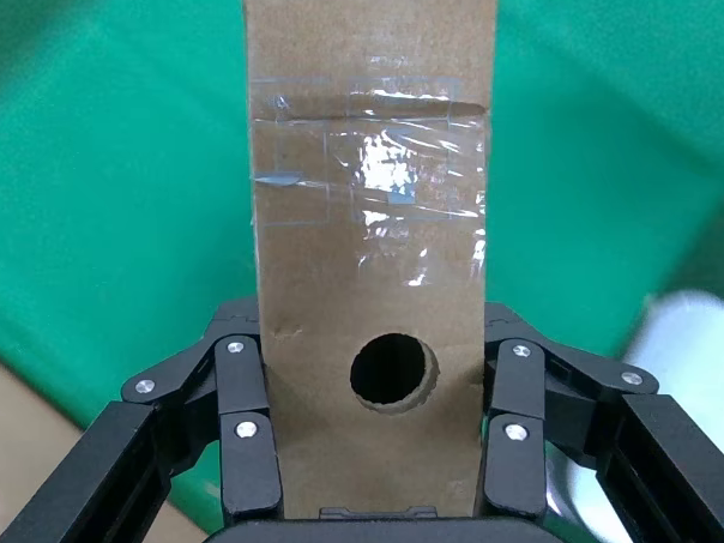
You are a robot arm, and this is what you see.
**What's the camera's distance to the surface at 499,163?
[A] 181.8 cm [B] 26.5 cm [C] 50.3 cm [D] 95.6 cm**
[C]

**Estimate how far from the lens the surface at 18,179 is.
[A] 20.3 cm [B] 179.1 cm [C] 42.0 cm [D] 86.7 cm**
[C]

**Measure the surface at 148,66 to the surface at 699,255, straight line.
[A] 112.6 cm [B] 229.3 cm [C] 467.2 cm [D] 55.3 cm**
[D]

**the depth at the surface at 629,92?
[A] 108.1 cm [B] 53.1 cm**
[B]

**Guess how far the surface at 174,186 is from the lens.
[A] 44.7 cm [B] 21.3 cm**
[A]

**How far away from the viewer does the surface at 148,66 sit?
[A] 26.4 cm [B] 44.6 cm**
[B]

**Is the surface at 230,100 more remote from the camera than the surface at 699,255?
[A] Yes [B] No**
[B]

